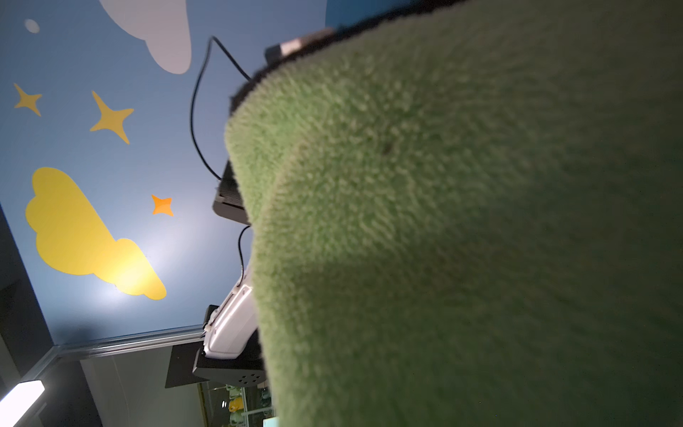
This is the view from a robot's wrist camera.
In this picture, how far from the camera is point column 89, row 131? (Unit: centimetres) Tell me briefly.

Depth: 56.0 centimeters.

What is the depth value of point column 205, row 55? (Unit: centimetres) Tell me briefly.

Around 56.6 centimeters.

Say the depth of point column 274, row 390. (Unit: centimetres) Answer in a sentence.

It's about 6.2 centimeters away.

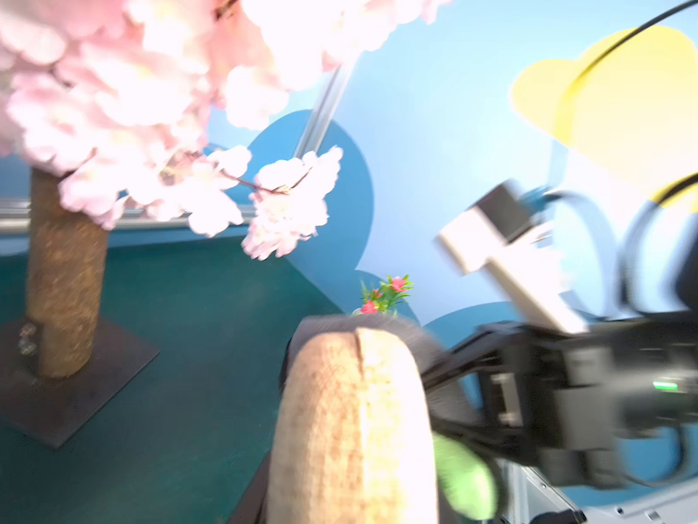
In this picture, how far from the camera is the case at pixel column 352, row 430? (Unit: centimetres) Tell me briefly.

Depth: 5.8 centimeters.

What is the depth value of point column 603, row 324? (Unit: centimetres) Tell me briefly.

Around 17.1 centimeters.

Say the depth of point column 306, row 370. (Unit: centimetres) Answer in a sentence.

It's about 7.0 centimeters away.

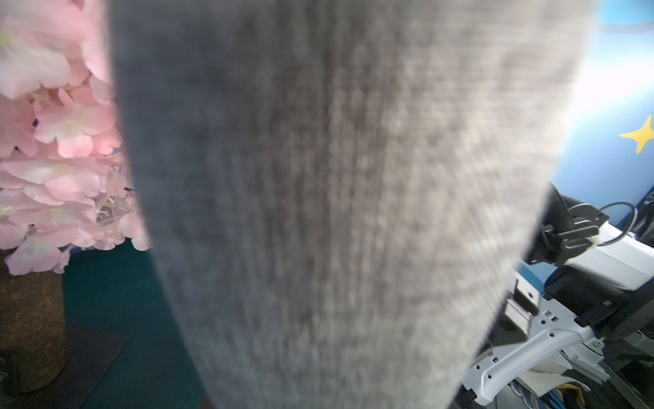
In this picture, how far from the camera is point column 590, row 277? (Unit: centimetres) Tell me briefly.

Depth: 30.3 centimeters.

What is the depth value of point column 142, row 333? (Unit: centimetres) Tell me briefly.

Around 37.3 centimeters.

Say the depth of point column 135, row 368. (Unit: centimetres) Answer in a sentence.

It's about 33.2 centimeters away.

